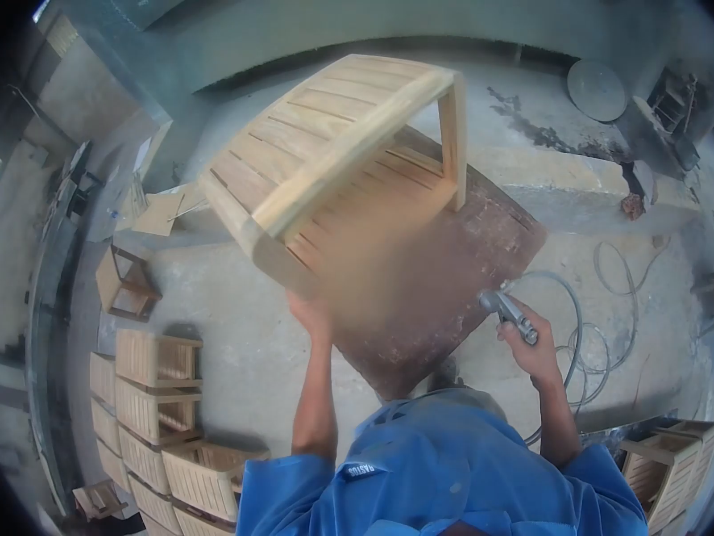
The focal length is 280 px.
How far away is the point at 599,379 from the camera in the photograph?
98.1cm

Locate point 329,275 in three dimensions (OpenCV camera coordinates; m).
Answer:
(-0.076, 0.020, 0.762)

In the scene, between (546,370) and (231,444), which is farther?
(231,444)

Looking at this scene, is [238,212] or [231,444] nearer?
[238,212]

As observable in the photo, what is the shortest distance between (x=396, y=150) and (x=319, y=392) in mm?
676

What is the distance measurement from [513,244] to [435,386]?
2.619ft

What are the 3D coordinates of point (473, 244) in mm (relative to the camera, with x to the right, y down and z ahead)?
(348, -69, 768)

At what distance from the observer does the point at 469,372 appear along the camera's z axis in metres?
1.23

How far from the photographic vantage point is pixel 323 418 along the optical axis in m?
0.40

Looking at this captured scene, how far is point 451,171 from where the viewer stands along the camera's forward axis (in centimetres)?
63.5

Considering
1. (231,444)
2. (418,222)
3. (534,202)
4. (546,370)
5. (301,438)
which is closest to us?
(546,370)

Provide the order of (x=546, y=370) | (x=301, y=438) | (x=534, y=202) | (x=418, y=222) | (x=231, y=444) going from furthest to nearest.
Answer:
1. (x=231, y=444)
2. (x=534, y=202)
3. (x=418, y=222)
4. (x=301, y=438)
5. (x=546, y=370)

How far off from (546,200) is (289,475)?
137.5 cm

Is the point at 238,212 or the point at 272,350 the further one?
the point at 272,350

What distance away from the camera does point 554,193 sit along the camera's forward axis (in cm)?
98.2

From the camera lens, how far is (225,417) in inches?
56.65

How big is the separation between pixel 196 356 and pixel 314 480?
5.529 ft

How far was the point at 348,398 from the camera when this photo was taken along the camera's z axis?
1.35 meters

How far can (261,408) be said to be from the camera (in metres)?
1.39

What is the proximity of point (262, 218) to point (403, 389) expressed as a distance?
59.8 cm

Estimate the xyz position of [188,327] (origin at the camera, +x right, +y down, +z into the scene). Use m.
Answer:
(-1.216, 0.422, 1.665)

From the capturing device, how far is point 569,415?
0.863 feet

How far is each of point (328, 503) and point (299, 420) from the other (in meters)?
0.20
